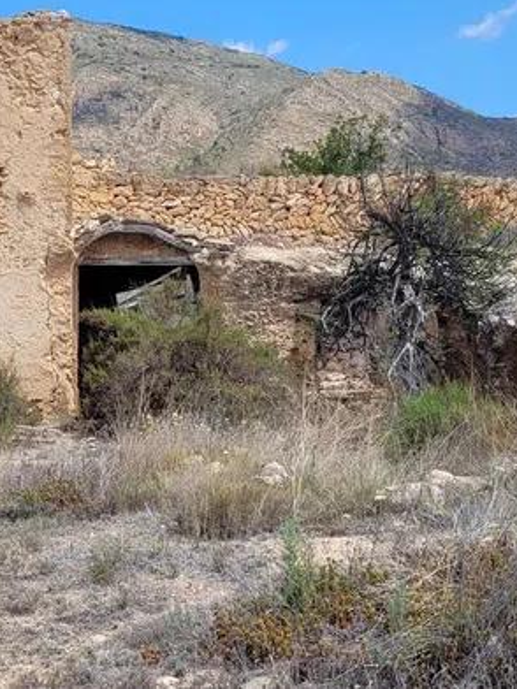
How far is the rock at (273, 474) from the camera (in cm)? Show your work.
Opposite edges: (256, 477), (290, 477)
Actual span ≈ 21.3 cm
Span in pixels = 290 - 256 = 34 px
Focal length ≈ 1160 px
Depth = focal length · actual span / span in pixels = 1160 · 21.3 / 34 = 726.7 cm
